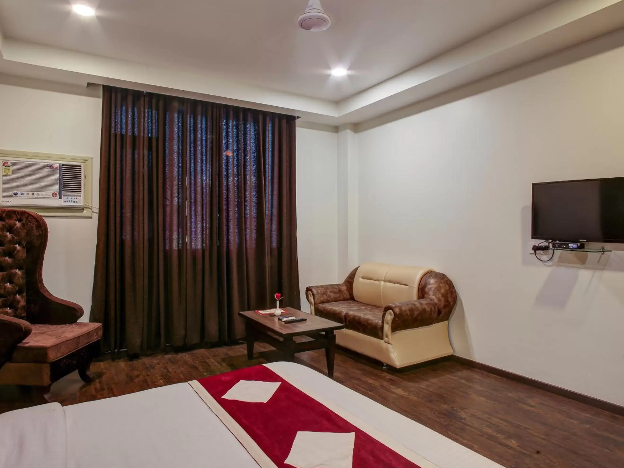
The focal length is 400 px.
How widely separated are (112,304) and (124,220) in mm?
842

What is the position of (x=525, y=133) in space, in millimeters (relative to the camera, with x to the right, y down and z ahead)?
(1823, -859, 3461)

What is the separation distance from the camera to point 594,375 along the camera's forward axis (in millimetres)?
2982

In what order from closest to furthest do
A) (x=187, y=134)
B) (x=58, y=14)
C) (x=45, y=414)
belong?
(x=45, y=414) < (x=58, y=14) < (x=187, y=134)

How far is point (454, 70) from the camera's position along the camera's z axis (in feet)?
11.7

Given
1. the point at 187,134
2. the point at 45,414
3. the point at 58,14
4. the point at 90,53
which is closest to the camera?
the point at 45,414

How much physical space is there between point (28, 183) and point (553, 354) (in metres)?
4.77

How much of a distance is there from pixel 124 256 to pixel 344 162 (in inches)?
116

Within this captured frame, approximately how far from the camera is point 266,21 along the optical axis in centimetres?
307

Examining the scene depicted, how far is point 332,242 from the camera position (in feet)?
18.0

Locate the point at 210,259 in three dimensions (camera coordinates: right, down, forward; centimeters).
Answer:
(-115, 29, 446)

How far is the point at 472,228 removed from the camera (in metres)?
3.88

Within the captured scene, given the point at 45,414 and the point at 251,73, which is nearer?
the point at 45,414

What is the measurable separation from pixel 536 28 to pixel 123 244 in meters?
4.04

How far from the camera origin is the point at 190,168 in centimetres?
433

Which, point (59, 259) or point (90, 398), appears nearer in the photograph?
point (90, 398)

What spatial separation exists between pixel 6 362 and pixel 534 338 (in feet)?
13.0

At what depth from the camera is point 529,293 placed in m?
3.39

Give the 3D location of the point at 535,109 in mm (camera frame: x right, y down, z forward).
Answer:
(1869, -1042, 3392)

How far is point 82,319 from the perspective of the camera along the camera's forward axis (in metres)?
3.92

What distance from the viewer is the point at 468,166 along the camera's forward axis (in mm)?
3929

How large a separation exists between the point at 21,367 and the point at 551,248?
3.98 meters

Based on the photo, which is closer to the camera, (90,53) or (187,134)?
(90,53)
